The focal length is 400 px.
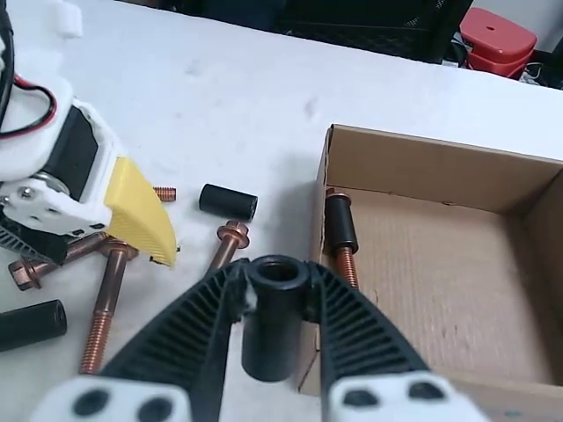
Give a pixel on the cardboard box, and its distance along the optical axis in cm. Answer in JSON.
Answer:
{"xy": [440, 166], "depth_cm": 26.1}

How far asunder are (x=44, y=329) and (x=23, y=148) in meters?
0.099

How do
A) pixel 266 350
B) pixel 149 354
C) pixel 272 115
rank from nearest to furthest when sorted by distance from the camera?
pixel 149 354, pixel 266 350, pixel 272 115

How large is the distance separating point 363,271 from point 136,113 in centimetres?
21.6

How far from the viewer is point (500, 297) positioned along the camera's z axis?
0.804ft

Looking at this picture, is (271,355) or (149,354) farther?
(271,355)

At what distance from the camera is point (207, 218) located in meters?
0.259

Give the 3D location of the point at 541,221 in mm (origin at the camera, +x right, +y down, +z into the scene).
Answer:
(169, 7, 267)

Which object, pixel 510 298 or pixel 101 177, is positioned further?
pixel 510 298

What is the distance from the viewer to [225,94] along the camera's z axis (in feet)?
1.152

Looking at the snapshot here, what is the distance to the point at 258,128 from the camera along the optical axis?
326 mm

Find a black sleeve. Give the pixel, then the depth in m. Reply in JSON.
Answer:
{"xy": [270, 329], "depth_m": 0.122}

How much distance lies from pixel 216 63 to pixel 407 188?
0.223 m

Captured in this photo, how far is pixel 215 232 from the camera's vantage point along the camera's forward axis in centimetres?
25.3

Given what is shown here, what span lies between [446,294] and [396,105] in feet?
0.652

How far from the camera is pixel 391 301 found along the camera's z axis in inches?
9.20

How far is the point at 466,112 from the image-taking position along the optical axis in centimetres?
38.1

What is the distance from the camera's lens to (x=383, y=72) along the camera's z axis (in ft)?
1.337

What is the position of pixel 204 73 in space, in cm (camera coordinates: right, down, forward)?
(-7.9, -12.8, 36.8)
